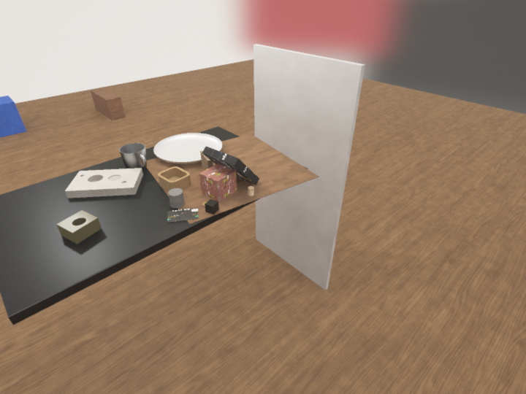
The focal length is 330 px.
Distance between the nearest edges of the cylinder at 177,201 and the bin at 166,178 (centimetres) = 5 cm
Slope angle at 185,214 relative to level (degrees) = 0°
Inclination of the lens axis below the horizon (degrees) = 34°
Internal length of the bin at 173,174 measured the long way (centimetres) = 7 cm
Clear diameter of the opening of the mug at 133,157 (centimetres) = 8 cm
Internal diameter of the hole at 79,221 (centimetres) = 3 cm
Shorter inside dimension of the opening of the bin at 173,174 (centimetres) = 6 cm
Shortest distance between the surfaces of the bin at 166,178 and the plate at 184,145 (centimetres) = 6 cm
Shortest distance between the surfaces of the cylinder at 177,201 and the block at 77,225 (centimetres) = 19 cm
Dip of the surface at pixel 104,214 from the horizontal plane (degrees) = 0°
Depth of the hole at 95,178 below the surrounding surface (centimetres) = 2 cm
